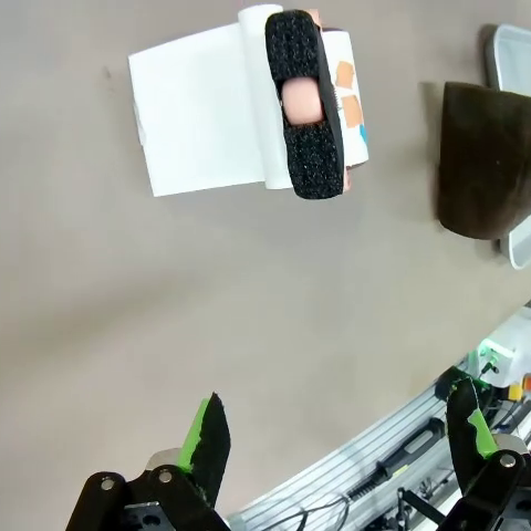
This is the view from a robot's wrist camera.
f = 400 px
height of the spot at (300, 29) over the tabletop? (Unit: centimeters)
14.7 cm
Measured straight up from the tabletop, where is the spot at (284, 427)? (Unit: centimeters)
0.0 cm
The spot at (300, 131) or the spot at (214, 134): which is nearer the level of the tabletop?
The spot at (214, 134)
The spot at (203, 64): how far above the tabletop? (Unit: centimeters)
4.4 cm
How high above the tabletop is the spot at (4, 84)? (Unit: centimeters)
0.0 cm
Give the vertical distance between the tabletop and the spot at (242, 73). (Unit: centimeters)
6.4 cm
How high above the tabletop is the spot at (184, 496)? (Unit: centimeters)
20.9 cm
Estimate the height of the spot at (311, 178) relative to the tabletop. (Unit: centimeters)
14.4 cm
